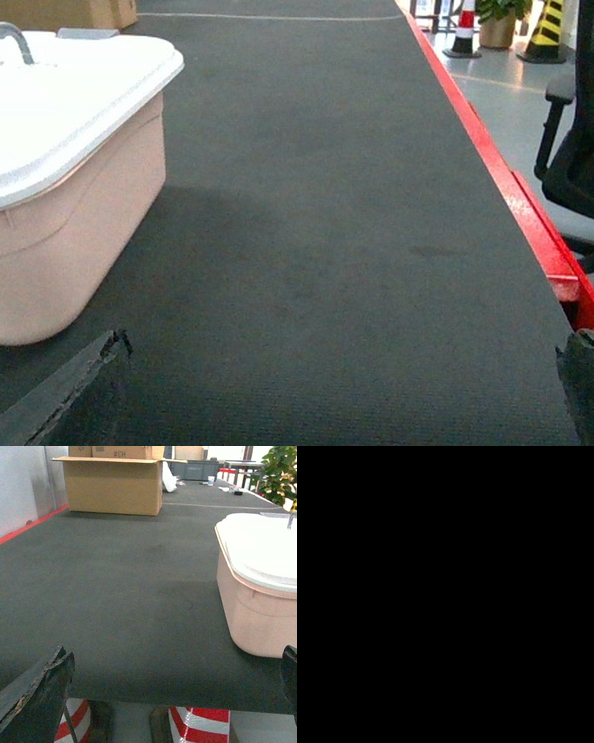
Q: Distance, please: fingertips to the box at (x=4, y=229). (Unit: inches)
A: 11.3 in
